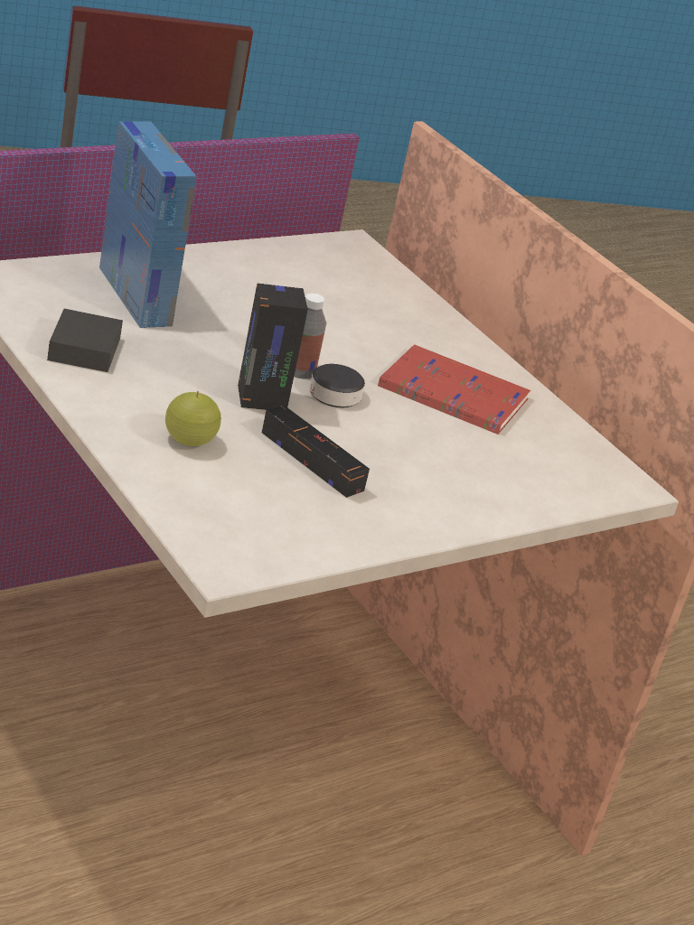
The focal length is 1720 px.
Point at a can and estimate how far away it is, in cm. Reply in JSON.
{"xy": [337, 385], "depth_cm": 270.2}
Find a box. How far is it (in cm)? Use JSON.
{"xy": [272, 346], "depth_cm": 260.2}
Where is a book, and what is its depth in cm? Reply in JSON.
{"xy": [454, 388], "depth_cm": 280.5}
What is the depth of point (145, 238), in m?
2.746
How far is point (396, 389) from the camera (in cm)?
278.6
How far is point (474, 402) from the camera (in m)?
2.780
